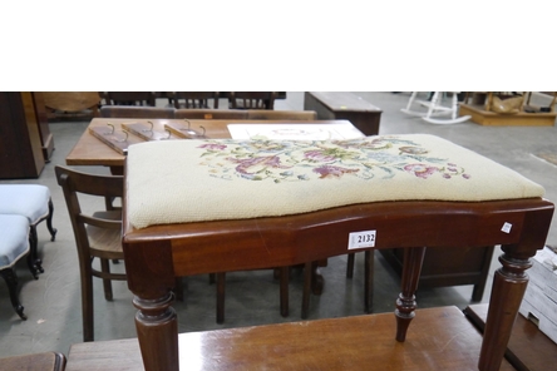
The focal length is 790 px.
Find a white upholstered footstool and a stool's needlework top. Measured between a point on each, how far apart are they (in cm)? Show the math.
White upholstered footstool: pixel (311, 228), depth ≈ 98.6 cm
Stool's needlework top: pixel (304, 176), depth ≈ 104.3 cm
Offset in the image plane ≈ 7.6 cm
Depth offset = 104.3 - 98.6 = 5.7 cm
Straight-line distance = √(offset in the image plane² + depth offset²) = √(7.6² + 5.7²) = 9.5 cm
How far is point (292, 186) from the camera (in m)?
1.009
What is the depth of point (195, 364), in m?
1.386
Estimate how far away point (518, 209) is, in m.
1.070
